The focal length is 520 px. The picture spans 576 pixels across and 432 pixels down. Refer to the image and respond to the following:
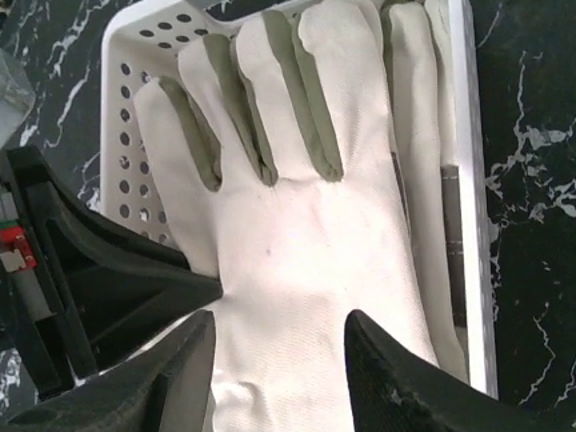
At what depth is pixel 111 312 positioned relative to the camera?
25.0 centimetres

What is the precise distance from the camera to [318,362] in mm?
258

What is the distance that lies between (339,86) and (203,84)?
0.080 meters

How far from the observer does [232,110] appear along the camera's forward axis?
0.275 meters

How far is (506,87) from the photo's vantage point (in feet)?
0.923

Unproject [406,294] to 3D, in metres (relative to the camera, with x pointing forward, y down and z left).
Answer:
(0.234, 0.035, -0.053)

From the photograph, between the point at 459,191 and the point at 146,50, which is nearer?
the point at 459,191

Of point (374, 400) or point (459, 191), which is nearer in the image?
point (374, 400)

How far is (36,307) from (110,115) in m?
0.145

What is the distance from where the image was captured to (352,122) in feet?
0.795

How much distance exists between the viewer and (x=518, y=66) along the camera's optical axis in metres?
0.280

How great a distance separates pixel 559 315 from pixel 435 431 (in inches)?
8.69

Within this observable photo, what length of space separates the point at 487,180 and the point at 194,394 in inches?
8.39

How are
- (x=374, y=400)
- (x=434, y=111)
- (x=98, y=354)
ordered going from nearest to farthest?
(x=374, y=400) < (x=434, y=111) < (x=98, y=354)

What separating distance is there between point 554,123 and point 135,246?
0.723ft

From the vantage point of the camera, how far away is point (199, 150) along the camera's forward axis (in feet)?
0.950

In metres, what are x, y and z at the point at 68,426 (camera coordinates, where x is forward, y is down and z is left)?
(0.067, 0.028, 0.029)

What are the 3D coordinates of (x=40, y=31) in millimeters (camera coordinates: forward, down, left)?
(502, -174, 233)

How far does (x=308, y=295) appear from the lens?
0.260m

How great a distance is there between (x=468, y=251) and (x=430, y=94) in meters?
0.071

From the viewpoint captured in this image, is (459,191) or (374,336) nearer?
(374,336)

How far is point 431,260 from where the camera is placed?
0.239 metres

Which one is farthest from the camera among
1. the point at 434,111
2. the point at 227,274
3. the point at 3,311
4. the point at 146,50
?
the point at 146,50
